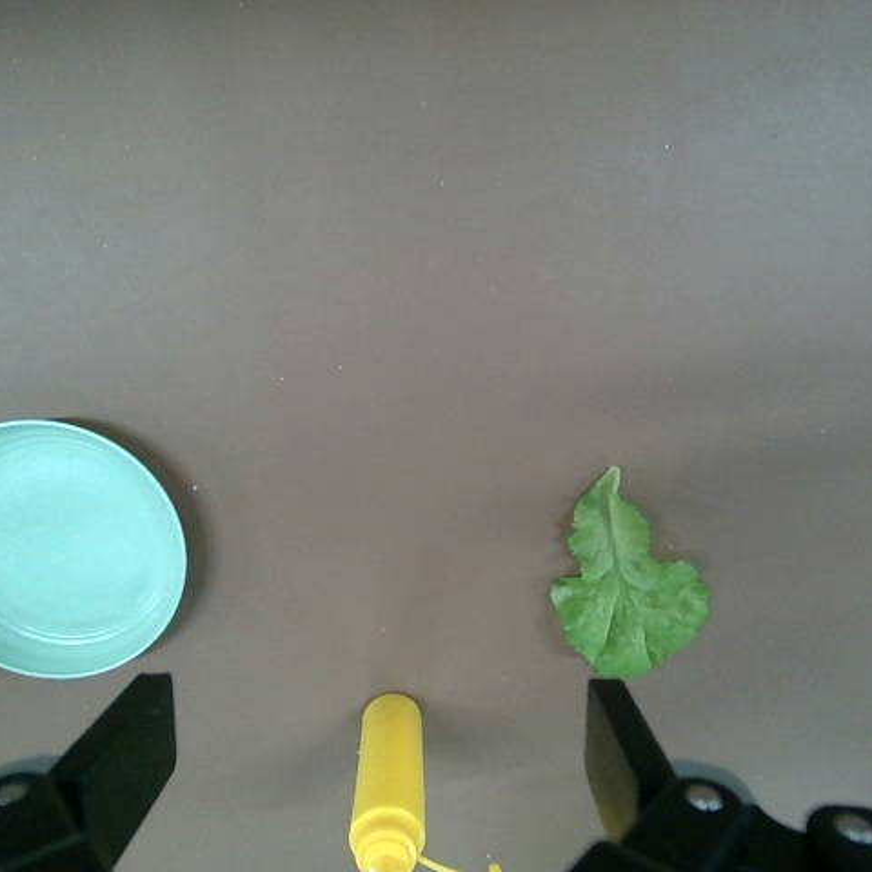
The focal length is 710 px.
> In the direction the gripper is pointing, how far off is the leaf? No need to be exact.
374 mm
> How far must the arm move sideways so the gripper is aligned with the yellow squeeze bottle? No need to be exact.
Left by 16 mm
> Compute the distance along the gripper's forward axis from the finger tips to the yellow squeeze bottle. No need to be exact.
237 mm
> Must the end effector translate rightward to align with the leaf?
Yes
